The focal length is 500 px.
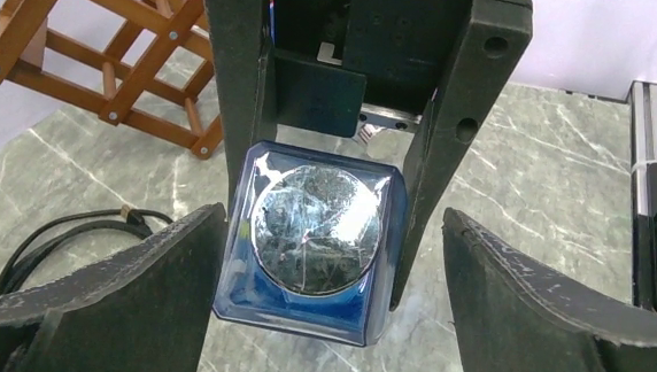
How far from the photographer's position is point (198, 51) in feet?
1.66

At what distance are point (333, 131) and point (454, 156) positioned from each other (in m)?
0.07

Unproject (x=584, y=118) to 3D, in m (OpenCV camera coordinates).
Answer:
(0.320, -0.084, 0.600)

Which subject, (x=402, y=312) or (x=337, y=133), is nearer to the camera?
(x=337, y=133)

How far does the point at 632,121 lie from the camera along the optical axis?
594mm

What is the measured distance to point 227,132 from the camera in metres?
0.19

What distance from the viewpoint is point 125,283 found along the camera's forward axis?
0.293ft

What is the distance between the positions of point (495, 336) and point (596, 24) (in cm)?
66.8

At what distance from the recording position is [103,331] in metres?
0.08

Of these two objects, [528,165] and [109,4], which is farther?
[528,165]

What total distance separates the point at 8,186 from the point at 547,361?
627 millimetres

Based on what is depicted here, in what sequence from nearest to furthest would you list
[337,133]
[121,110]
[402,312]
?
[337,133], [402,312], [121,110]

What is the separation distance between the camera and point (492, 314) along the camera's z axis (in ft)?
0.31

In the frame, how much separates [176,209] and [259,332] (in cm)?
17.8

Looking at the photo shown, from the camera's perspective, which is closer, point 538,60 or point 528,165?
point 528,165

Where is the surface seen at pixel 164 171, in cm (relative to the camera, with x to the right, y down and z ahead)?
(-18.4, -1.7, 56.9)

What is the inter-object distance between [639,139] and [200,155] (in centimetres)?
51.2

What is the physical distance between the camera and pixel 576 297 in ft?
0.27

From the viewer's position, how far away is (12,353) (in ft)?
0.19

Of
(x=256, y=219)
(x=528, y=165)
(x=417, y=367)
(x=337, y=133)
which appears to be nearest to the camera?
(x=256, y=219)

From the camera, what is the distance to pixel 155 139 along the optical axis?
2.013ft

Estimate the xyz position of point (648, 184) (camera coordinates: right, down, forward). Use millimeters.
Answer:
(334, -2, 498)
